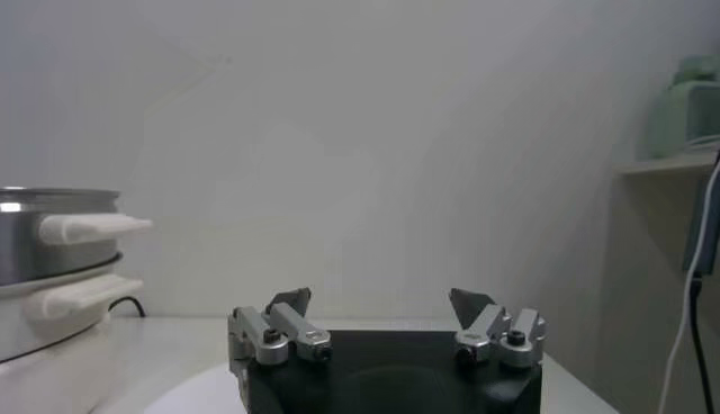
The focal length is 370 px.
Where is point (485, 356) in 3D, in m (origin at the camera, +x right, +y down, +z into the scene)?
(0.048, 0.059, 0.146)

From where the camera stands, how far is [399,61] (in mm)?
650

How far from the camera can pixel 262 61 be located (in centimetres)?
64.8

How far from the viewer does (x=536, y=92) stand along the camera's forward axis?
66.0 cm

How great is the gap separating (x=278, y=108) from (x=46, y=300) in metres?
0.456

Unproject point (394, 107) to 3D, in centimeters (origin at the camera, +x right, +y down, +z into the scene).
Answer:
(5.3, -17.9, 65.4)

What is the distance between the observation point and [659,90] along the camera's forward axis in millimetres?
668

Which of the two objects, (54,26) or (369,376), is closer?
(369,376)

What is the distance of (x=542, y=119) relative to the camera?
66.3 centimetres

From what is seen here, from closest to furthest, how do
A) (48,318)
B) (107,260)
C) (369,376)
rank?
1. (369,376)
2. (48,318)
3. (107,260)

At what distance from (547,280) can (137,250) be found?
0.751 m

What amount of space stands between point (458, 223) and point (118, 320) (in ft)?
2.052

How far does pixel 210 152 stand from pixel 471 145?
46.7 cm

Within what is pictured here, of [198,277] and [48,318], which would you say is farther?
[198,277]

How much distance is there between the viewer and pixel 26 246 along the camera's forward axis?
0.278 meters

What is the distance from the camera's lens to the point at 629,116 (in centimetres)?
66.9

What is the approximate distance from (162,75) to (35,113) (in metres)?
0.235

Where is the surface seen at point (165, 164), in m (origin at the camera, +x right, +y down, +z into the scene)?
(-0.354, -0.078, 0.654)

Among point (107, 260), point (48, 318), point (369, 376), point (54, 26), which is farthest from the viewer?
point (54, 26)

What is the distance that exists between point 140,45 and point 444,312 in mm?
726

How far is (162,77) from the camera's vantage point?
2.125ft

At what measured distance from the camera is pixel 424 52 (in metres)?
0.650

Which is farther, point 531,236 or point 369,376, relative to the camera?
point 531,236
